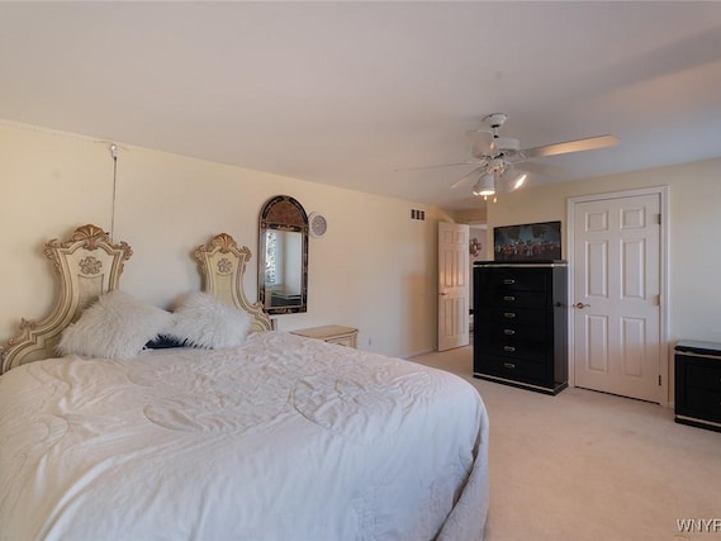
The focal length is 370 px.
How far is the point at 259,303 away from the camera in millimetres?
3588

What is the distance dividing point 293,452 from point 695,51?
248 centimetres

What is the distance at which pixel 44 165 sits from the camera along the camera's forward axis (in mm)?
2571

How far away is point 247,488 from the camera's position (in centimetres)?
108

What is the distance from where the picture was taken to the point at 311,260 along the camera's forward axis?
168 inches

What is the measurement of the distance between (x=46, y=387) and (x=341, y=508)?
160 centimetres

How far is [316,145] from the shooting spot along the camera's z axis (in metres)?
3.00

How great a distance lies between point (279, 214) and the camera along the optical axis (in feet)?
12.8

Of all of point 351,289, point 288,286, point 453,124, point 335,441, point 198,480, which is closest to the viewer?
point 198,480

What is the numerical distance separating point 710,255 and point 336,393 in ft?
12.8

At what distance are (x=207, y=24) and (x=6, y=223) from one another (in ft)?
6.97

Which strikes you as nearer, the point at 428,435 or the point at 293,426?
the point at 293,426

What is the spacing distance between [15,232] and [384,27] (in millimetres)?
2766

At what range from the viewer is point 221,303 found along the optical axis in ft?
10.0

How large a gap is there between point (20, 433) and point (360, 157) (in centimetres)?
290

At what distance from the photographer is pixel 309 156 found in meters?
3.30

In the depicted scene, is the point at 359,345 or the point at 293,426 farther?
the point at 359,345

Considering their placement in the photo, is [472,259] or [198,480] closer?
[198,480]

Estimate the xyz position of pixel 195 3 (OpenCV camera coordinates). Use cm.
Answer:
(-64, -103, 139)

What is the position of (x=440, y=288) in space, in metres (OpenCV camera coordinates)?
(1.25, 0.28, 5.86)

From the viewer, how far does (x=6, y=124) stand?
2423mm

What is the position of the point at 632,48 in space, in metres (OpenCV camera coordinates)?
(1.25, -1.02, 1.74)

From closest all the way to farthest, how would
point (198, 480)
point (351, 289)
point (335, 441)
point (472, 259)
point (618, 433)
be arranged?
point (198, 480)
point (335, 441)
point (618, 433)
point (351, 289)
point (472, 259)
